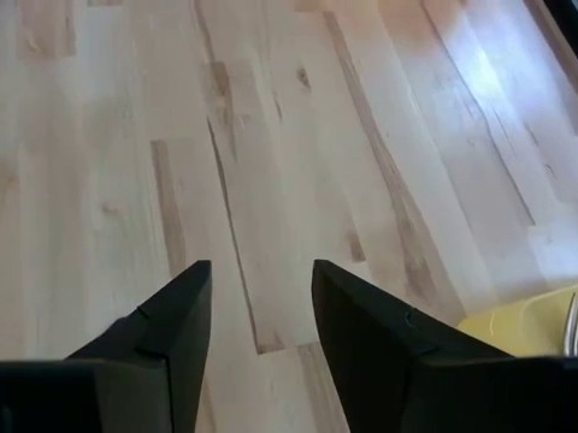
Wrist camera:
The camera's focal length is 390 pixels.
Operator: The yellow tray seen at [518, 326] — left of the gripper or not?
Robot: No.
Operator: How far above or below the gripper's pointing line is the yellow tray in the wrist camera image (m)? Reply in plain English.
Robot: I'd say 0.108 m down.
Operator: Along the gripper's pointing direction, would the yellow tray lie beyond a 0.3 m advance?
Robot: No.
